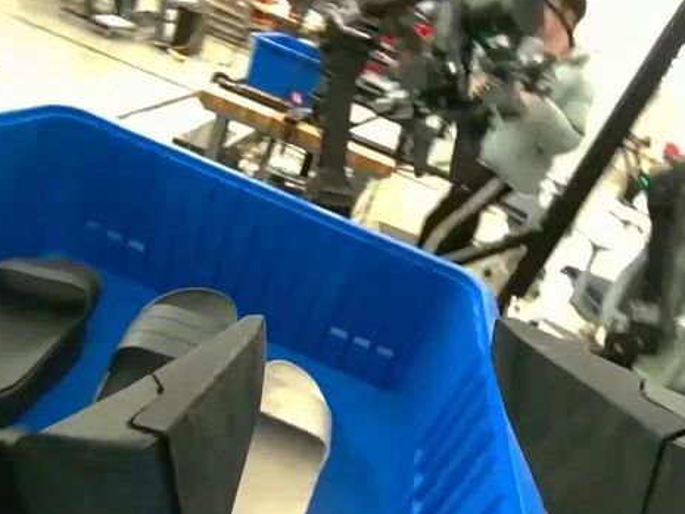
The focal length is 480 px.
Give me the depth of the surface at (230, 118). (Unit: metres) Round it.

The depth is 1.7 metres.

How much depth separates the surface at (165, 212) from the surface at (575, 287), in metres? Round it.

1.9 metres farther.

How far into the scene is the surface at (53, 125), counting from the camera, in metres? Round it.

Estimated at 0.5 metres.

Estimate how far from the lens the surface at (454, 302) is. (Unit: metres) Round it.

Looks like 0.5 metres.

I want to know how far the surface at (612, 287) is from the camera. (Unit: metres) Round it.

Roughly 2.4 metres from the viewpoint.

